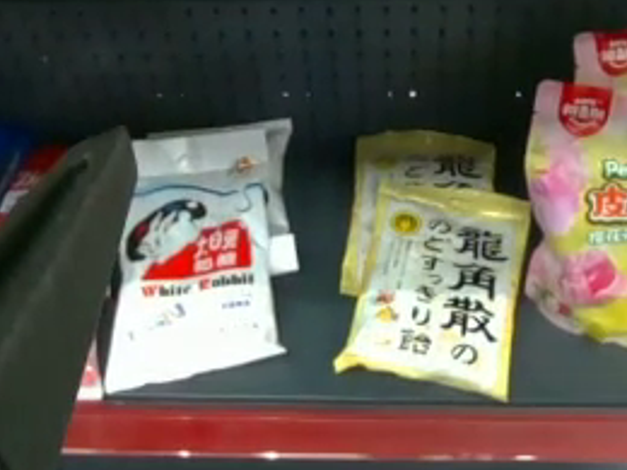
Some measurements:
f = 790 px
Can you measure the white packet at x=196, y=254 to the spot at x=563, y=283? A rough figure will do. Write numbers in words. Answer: Twenty-nine centimetres
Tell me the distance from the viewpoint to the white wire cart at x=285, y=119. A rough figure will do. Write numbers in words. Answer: Not in the image
